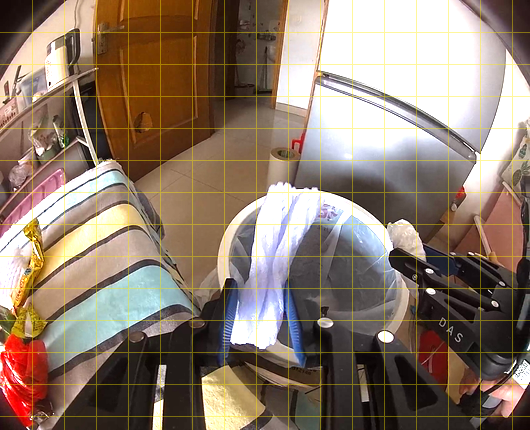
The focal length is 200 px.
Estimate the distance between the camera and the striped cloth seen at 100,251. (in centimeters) 15.3
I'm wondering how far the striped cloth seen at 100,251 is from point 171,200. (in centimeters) 85.6
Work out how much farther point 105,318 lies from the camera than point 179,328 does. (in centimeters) 4.4
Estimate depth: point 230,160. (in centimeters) 121.2
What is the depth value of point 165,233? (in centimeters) 79.9
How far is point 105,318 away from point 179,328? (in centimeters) 10.5
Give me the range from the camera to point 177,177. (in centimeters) 105.9
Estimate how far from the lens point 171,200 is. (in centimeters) 93.6
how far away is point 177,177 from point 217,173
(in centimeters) 23.6
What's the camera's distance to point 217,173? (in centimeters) 110.4
